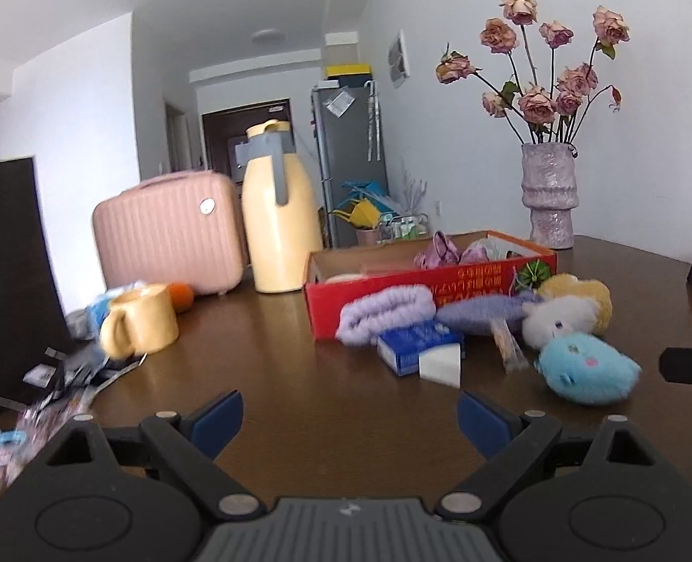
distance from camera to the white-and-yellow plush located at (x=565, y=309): 0.334 m
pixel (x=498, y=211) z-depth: 1.451 m
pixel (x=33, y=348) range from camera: 0.406 m
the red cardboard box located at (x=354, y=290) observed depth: 0.445 m
